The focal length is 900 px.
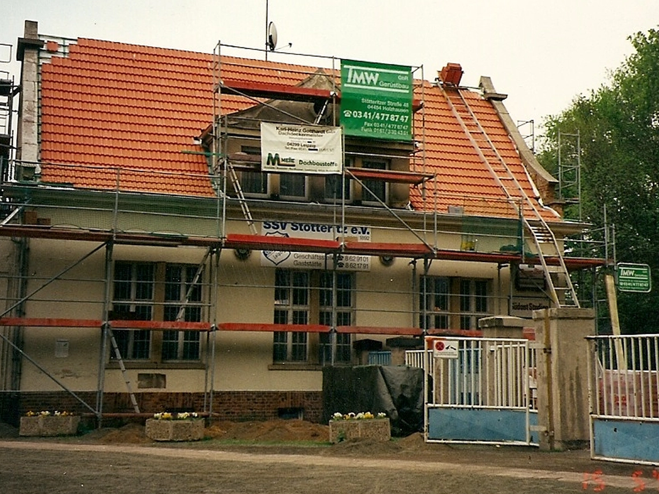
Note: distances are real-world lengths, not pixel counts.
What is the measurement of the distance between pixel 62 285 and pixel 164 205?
3.10 m

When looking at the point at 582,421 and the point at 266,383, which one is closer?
the point at 582,421

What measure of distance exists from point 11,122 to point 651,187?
2665cm

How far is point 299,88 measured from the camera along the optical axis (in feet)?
77.2

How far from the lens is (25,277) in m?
20.4

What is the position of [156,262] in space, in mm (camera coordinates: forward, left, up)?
(22094, 4268, -378)

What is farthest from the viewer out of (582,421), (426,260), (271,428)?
(426,260)

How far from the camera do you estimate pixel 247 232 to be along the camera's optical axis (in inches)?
900

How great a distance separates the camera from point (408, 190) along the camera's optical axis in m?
24.9

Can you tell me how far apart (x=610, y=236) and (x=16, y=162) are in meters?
21.5

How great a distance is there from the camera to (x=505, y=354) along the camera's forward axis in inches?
634

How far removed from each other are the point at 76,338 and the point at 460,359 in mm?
9242

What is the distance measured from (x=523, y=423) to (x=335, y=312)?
7.71 metres

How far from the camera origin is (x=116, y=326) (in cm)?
2036

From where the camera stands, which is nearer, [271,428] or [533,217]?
[271,428]

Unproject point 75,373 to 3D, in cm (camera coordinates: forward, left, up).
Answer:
(2090, 594, -296)

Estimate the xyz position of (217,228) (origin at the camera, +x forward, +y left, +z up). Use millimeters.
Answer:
(21785, 2712, 443)

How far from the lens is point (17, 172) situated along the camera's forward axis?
21.7 m

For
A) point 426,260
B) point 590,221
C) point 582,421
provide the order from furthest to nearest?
1. point 590,221
2. point 426,260
3. point 582,421

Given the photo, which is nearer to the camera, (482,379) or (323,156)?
(482,379)

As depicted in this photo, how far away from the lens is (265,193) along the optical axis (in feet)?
77.8

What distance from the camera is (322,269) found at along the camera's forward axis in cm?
2327

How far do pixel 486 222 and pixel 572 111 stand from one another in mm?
32475
